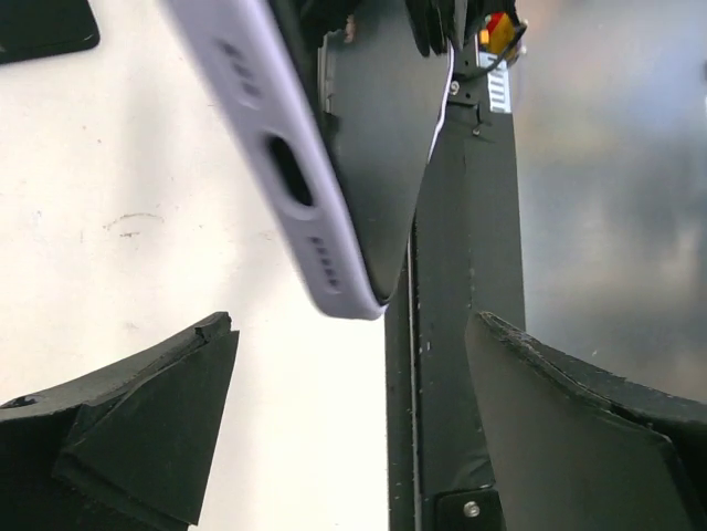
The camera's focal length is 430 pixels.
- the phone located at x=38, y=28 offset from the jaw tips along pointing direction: 302 millimetres
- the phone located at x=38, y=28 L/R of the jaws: Left
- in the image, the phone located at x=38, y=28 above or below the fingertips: Above
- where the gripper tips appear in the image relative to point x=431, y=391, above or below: Above
